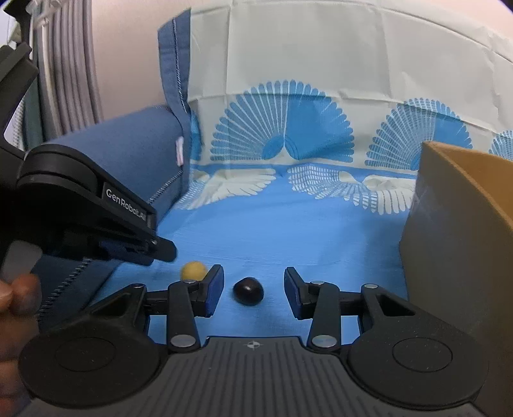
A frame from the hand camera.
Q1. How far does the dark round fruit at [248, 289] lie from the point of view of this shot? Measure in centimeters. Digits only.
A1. 20.7

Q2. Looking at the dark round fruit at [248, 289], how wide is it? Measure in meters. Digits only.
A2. 0.029

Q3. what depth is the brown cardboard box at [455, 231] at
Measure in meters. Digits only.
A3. 0.128

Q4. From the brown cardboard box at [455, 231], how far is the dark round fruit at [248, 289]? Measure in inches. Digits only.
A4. 7.1

